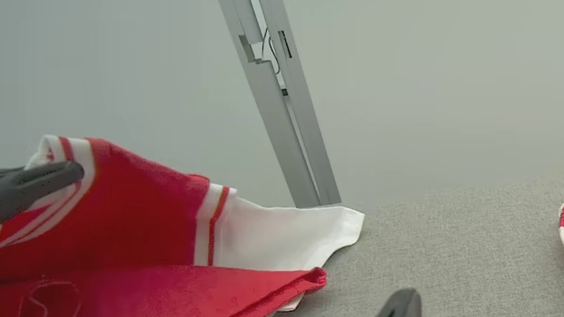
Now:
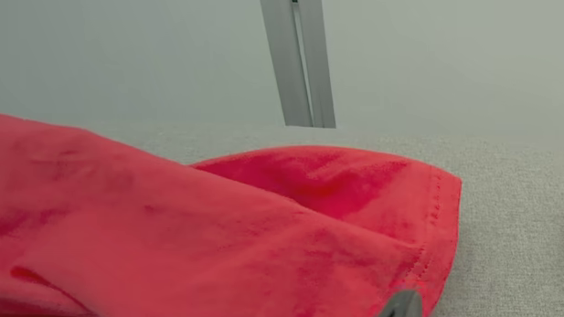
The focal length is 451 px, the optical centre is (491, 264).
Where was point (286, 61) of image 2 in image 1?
[287, 152]
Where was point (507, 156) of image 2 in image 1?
[491, 196]
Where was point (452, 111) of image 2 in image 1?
[442, 166]
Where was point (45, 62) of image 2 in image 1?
hidden
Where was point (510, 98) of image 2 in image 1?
[492, 143]
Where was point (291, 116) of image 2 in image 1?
[300, 200]
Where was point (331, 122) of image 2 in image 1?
[336, 199]
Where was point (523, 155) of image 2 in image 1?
[505, 193]
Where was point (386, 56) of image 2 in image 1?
[374, 129]
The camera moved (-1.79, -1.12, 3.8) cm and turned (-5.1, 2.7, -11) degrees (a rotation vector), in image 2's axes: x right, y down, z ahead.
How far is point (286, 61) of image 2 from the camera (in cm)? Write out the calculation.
Same point in image 1: (287, 152)
Lens distortion: small
Corrected for the turn = (287, 152) rotated by (5.1, -2.7, 11) degrees = (285, 64)
Disparity in y = 64 - 61 = 3 px, too small to triangulate
Estimated depth ≈ 61.9 cm
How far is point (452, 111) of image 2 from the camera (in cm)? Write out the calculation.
Same point in image 1: (442, 166)
Lens distortion: small
Corrected for the turn = (442, 166) rotated by (5.1, -2.7, 11) degrees = (443, 113)
Disparity in x = 443 - 452 = -9 px, too small to triangulate
Estimated depth ≈ 67.7 cm
